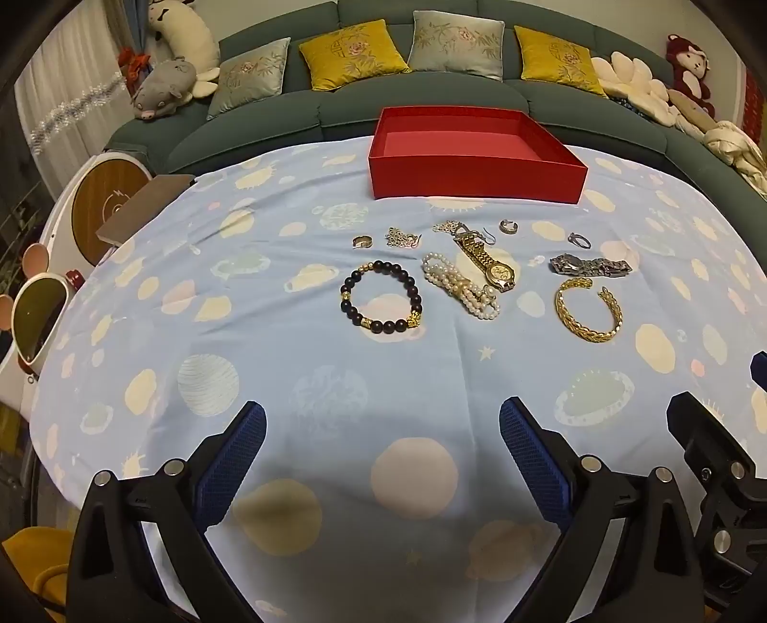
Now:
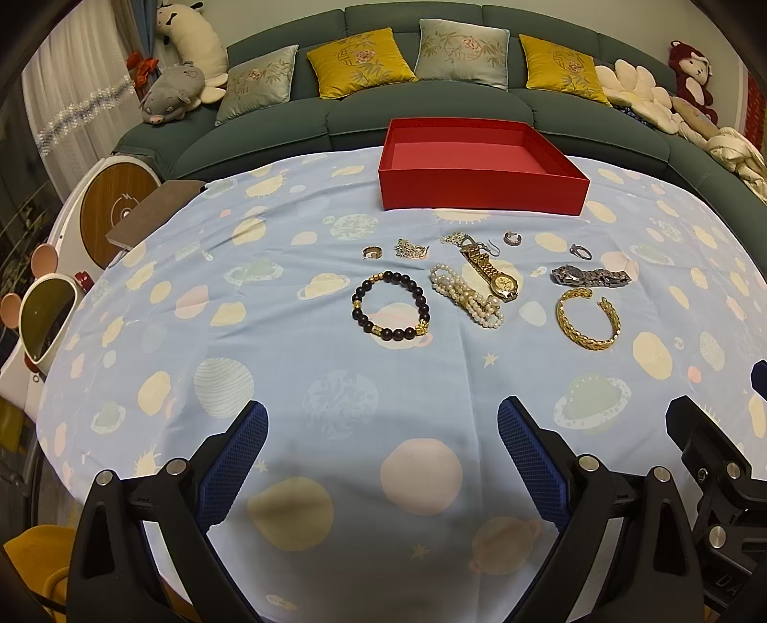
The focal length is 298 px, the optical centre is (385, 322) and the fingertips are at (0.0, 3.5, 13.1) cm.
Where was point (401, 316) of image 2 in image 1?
[392, 308]
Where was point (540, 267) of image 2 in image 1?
[538, 256]
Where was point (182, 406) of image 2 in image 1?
[166, 405]
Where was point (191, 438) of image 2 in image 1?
[176, 439]
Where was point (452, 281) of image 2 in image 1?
[445, 270]
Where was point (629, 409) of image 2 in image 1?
[632, 404]
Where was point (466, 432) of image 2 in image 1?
[462, 430]
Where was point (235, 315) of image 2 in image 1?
[220, 309]
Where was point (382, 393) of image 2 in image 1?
[372, 390]
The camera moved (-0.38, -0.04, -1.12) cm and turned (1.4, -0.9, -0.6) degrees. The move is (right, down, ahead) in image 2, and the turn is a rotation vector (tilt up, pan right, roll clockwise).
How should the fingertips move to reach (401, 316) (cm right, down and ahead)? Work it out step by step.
Same point in image 1: (392, 308)
Lens distortion: small
Without the rotation = (392, 308) rotated by (-1.4, 0.9, 0.6) degrees = (397, 315)
Shift in x = 397 - 401 = -4 px, too small to triangulate
Estimated depth ≈ 22.3 cm
Right of the camera = (x - centre x) · depth / focal length = (401 - 385) · 22.3 / 298 = 1.2 cm
Down from the camera = (y - centre y) · depth / focal length = (316 - 322) · 22.3 / 298 = -0.4 cm
From the fingertips = (right, down, depth) - fingertips = (1.2, -0.4, 22.3) - (0.0, 3.5, 13.1) = (1.2, -3.9, 9.2) cm
Would closing now pinch that exact spot? no
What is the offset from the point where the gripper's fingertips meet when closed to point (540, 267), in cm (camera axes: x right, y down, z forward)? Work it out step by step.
Same point in image 1: (538, 256)
Lens distortion: too large to triangulate
Estimated depth ≈ 23.8 cm
Right of the camera ≈ 13.9 cm
Down from the camera ≈ -4.9 cm
From the fingertips = (right, down, depth) - fingertips = (13.9, -4.9, 23.8) - (0.0, 3.5, 13.1) = (13.9, -8.4, 10.7) cm
Would closing now pinch that exact spot? no
